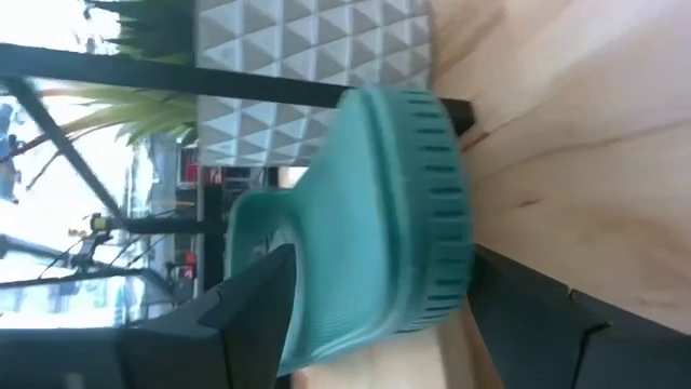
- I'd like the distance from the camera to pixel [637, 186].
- It's about 10.5 centimetres away.
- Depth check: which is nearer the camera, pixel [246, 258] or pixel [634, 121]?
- Pixel [634, 121] is closer to the camera.
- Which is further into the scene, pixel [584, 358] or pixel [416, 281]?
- Pixel [416, 281], it's more distant.
